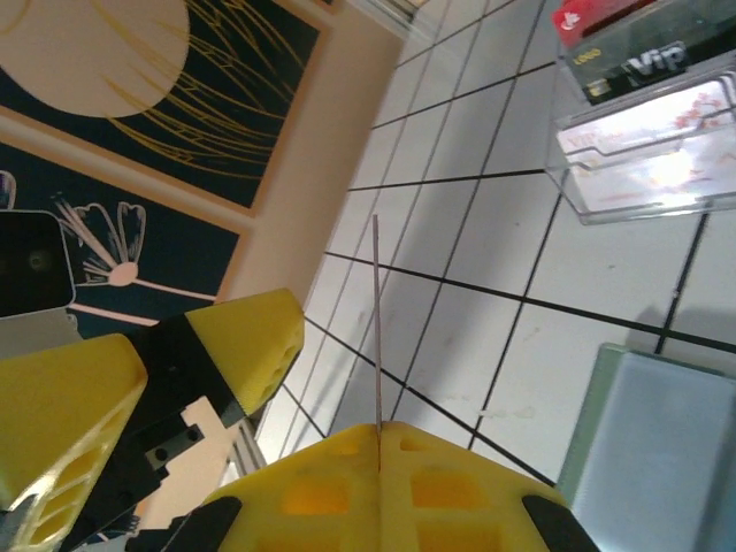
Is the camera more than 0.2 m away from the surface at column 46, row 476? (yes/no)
no
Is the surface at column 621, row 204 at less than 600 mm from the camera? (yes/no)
yes
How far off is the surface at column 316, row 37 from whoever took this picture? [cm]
Close to 72.2 cm.
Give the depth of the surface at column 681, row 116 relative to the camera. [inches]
It's about 8.4 in away.
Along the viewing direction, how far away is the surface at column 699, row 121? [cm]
Estimated at 20.8 cm.
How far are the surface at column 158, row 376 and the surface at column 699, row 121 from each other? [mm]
That's roughly 278 mm.
